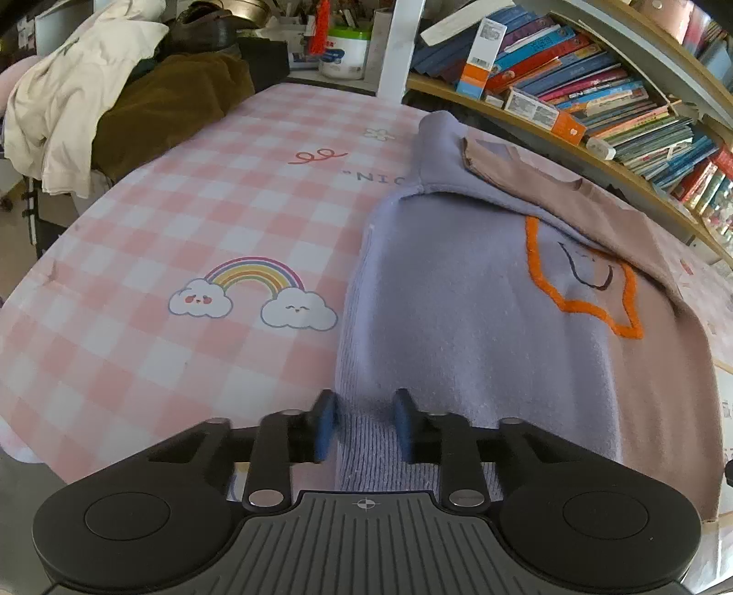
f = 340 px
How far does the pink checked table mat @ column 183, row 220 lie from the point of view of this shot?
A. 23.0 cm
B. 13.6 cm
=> A
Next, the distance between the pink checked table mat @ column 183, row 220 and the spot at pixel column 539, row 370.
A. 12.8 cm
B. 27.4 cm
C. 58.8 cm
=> B
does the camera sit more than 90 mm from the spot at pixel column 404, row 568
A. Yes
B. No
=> B
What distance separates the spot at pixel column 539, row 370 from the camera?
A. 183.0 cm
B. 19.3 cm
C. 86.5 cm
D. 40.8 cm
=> B
